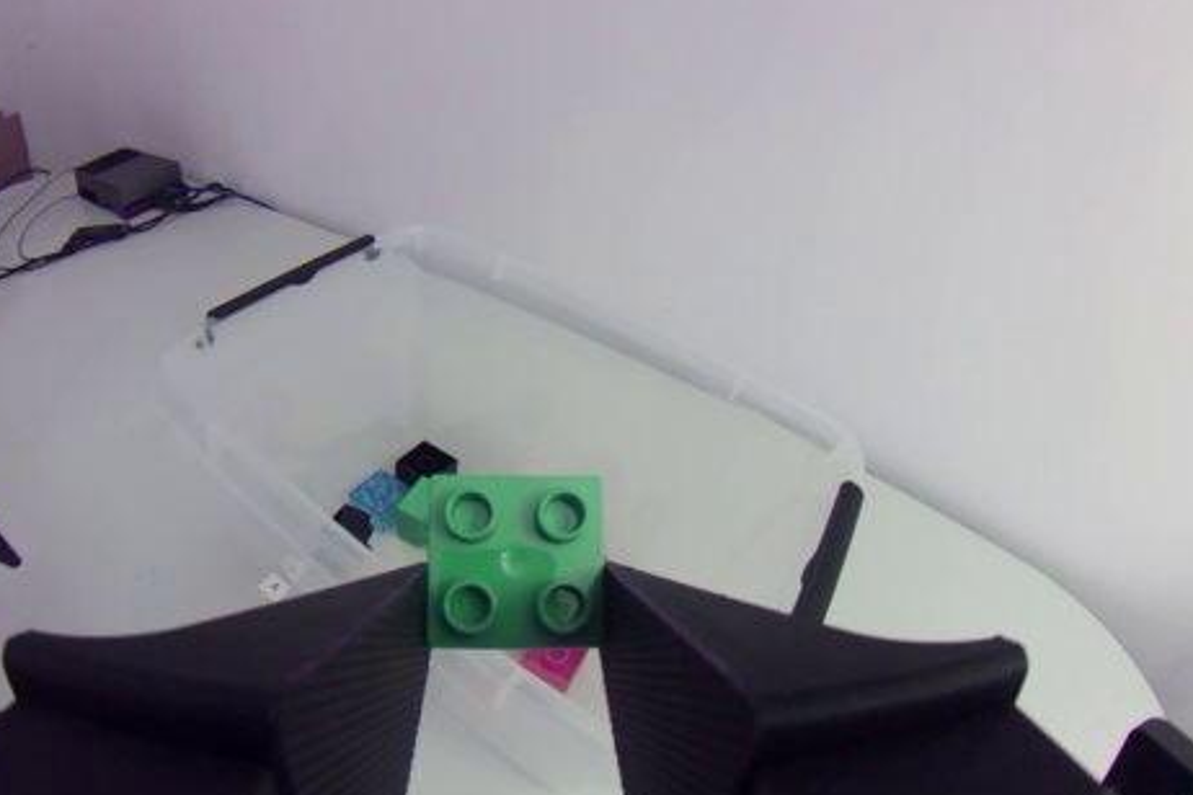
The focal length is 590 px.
**Question:** narrower than 5 centimetres, the green duplo brick at (515, 561)?
**Answer:** yes

